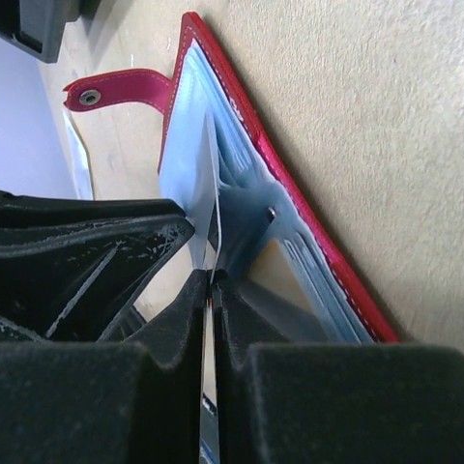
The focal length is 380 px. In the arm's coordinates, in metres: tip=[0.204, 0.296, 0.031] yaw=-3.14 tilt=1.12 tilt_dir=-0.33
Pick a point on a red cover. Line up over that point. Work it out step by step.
Red cover: at (144, 86)
Where the gripper would land: (241, 266)
Offset right in the image ≈ -0.068 m
Offset up in the image ≈ 0.059 m
Image right, in the arm's axes = (cos(yaw), sin(yaw)) = (cos(-3.14), sin(-3.14)) = (-1.000, -0.002)
Image up, in the arm's axes = (-sin(yaw), cos(yaw)) = (0.002, -1.000)
Move = offset right × image right + offset up × image up = -0.068 × (-1.000, -0.002) + 0.059 × (0.002, -1.000) = (0.068, -0.059) m
Target = tip + move = (0.204, 0.296) + (0.068, -0.059) = (0.272, 0.237) m
Length of the move = √(0.068² + (-0.059)²) = 0.090 m
Lined up to begin with (within 0.02 m)? 0.090 ≥ 0.02, so no
